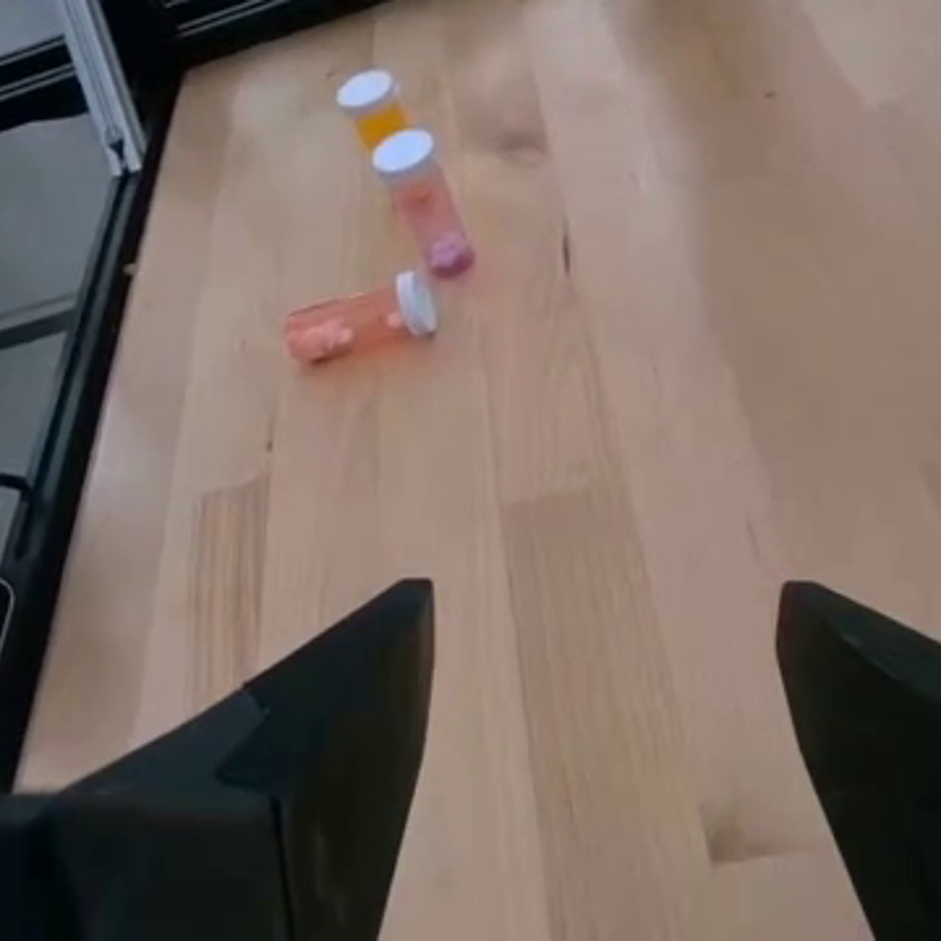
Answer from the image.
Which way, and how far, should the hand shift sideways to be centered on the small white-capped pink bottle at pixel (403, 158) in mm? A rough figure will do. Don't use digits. Left sixty-five millimetres.
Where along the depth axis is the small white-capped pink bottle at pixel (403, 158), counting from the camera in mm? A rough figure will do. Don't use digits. Three hundred forty-one millimetres.
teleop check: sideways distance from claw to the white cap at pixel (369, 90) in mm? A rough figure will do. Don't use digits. Left eighty-six millimetres.
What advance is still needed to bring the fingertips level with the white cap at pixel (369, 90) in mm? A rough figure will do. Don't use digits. Three hundred seventeen millimetres.
